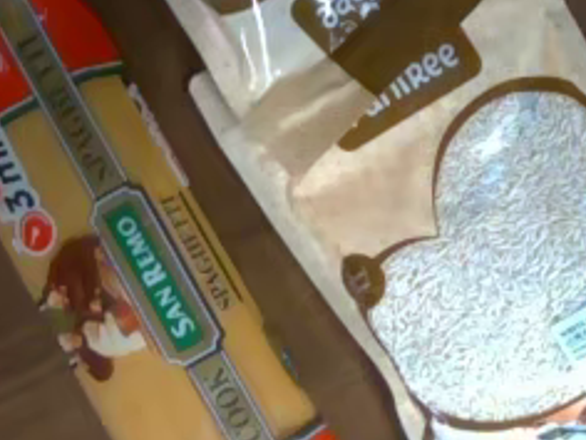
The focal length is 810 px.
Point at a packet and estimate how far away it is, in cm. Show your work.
Location: (3, 53)
Endpoints: (54, 334), (214, 238)
Size in pixels = sqrt((214 - 54)^2 + (334 - 238)^2) = 187 px
Real size: about 7.9 cm
Distance from the camera = focal length * real size / size in pixels = 810 * 7.9 / 187 = 34.2 cm
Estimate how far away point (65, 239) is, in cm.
34.2
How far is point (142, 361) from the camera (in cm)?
34.0
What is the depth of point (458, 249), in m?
0.334
